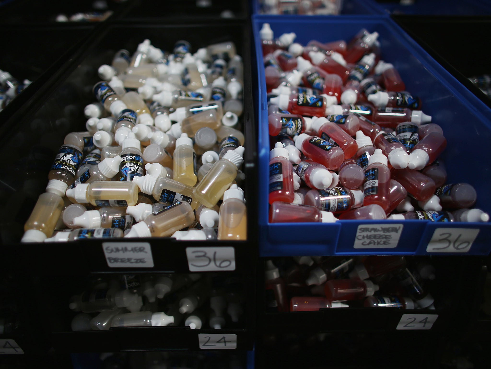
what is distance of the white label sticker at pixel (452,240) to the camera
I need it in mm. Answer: about 356mm
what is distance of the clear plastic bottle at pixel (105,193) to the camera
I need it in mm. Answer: about 411mm
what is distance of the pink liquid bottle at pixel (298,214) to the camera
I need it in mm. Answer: about 381mm
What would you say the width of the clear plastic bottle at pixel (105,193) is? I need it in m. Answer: about 0.029m
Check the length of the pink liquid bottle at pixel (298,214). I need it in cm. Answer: about 7.3cm
